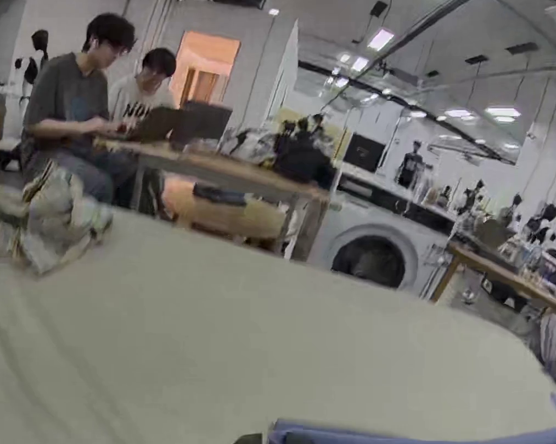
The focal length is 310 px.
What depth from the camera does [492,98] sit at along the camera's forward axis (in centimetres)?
611.6

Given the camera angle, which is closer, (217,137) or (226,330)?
(226,330)

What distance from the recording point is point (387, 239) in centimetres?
131.1

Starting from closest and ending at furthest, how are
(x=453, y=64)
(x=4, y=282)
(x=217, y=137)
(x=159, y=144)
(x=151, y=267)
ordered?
(x=4, y=282) < (x=151, y=267) < (x=159, y=144) < (x=217, y=137) < (x=453, y=64)

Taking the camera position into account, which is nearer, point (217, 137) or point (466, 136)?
point (217, 137)

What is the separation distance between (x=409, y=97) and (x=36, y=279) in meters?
8.274

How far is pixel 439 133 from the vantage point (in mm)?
7179

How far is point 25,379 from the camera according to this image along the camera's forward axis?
0.929 ft

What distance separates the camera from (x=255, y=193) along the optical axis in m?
1.306

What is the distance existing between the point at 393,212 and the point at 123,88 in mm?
1661

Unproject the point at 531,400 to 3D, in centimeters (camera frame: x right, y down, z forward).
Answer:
(73.9, 45.0, 59.4)

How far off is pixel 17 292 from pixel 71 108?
45.61 inches

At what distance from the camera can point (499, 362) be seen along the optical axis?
751 millimetres

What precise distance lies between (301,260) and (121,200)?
94.6 centimetres

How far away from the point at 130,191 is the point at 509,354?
178.0 centimetres

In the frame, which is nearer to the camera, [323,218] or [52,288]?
[52,288]

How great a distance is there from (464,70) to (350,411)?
902.2 centimetres

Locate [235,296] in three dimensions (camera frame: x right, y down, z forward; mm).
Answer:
(-91, 159, 651)

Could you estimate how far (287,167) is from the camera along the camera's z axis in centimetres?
130.8

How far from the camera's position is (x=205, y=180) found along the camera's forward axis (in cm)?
132.1

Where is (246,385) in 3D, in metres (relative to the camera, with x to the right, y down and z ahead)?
(-0.047, 0.242, 0.419)

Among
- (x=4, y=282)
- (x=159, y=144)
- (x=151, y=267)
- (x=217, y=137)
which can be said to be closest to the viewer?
(x=4, y=282)

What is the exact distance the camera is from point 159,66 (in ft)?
5.430
